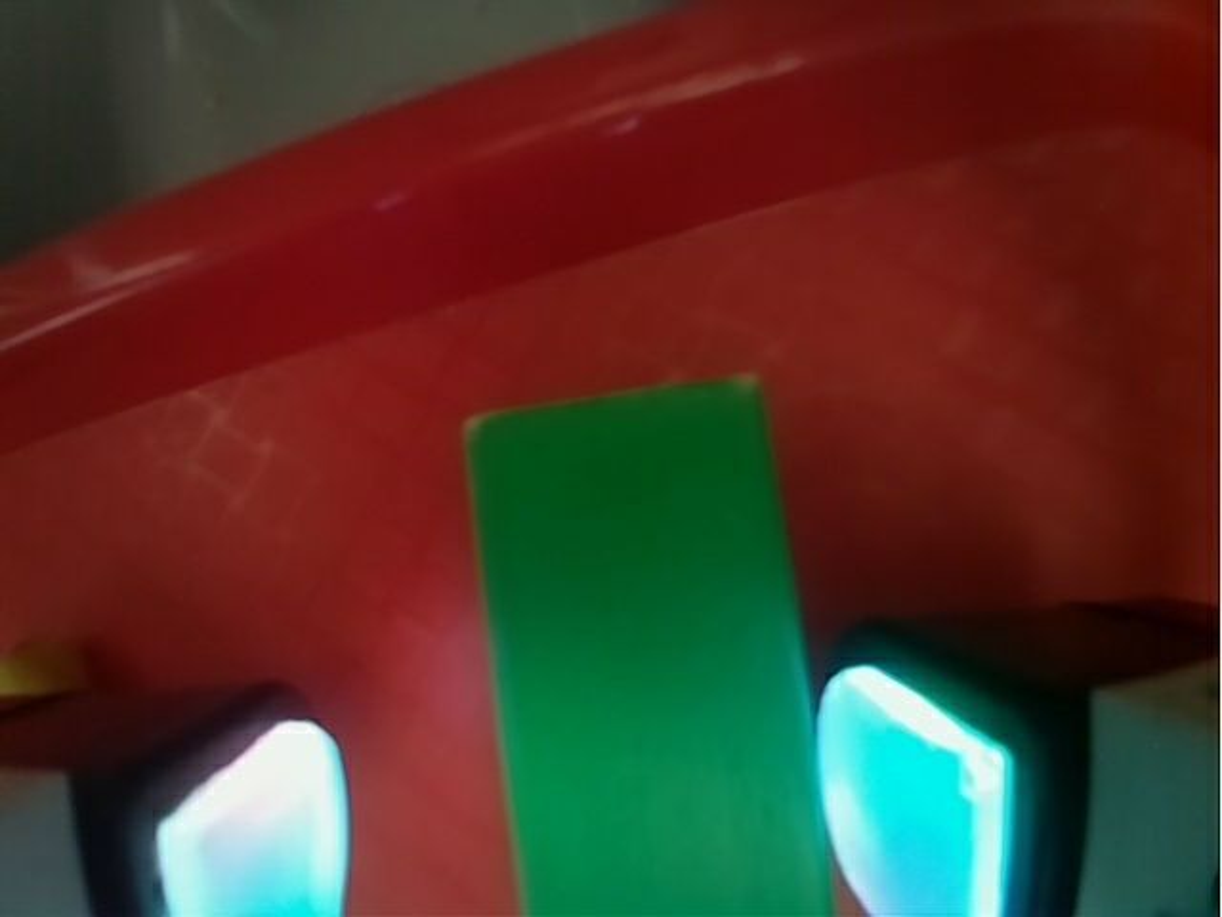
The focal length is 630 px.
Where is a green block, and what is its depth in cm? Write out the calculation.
Pixel: (648, 648)
Opposite edges: (495, 680), (804, 645)
Span in the image = sqrt((804 - 495)^2 + (680 - 645)^2) = 311 px
Real span ≈ 3.5 cm
Distance from the camera = focal length * real span / span in the image = 630 * 3.5 / 311 = 7.1 cm
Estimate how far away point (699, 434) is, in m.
0.071
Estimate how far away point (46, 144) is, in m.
0.119
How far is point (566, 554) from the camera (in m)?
0.071
